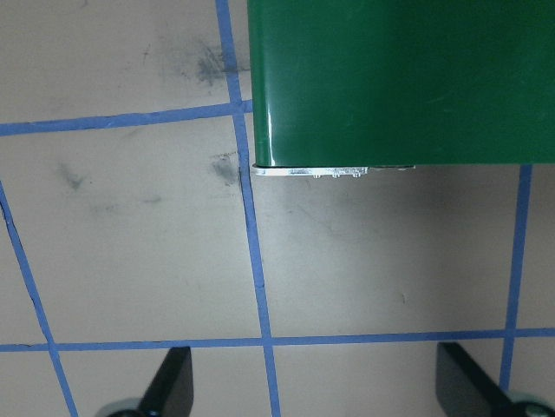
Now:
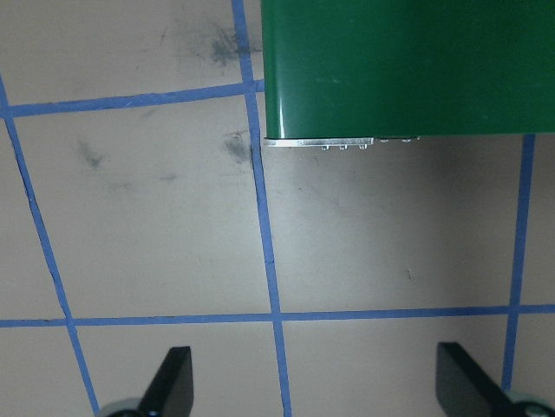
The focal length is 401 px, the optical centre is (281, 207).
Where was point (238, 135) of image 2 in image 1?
[226, 156]
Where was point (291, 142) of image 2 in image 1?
[281, 170]
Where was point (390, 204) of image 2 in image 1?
[384, 228]
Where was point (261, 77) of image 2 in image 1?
[249, 98]
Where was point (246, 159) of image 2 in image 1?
[235, 181]
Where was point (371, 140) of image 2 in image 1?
[365, 169]
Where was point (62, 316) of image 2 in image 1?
[44, 341]
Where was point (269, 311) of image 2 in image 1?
[259, 336]
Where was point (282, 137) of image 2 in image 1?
[271, 165]
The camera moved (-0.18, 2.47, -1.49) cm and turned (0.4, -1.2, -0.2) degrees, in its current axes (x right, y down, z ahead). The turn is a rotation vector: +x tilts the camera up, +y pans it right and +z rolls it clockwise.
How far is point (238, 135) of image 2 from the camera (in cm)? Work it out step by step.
Match in image 1: (226, 156)
Lens distortion: small
Corrected for the turn = (226, 156) rotated by (-0.4, 1.2, 0.2) degrees = (235, 159)
Disparity in y = 159 - 135 = 24 px
Pixels from centre = 159 - 207 = -48 px
Depth = (focal length * move down - pixels from centre * move ahead) / disparity = (401 * 2.47 - (-48) * (-1.49)) / 24 = (990.47 - 71.52) / 24 = 918.95 / 24 = 38.3 cm
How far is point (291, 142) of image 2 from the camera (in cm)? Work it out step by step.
Match in image 1: (281, 170)
Lens distortion: small
Corrected for the turn = (281, 170) rotated by (-0.4, 1.2, 0.2) degrees = (290, 173)
Disparity in y = 173 - 142 = 31 px
Pixels from centre = 173 - 207 = -34 px
Depth = (focal length * move down - pixels from centre * move ahead) / disparity = (401 * 2.47 - (-34) * (-1.49)) / 31 = (990.47 - 50.66) / 31 = 939.81 / 31 = 30.3 cm
